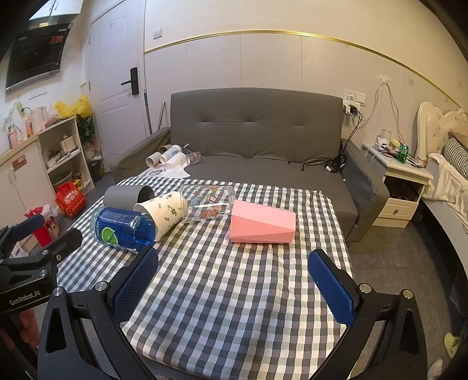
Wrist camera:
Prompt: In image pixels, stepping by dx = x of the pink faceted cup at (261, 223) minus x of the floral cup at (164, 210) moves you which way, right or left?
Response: Right

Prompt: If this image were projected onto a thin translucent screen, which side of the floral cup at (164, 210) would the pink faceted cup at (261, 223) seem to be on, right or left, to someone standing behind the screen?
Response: Left

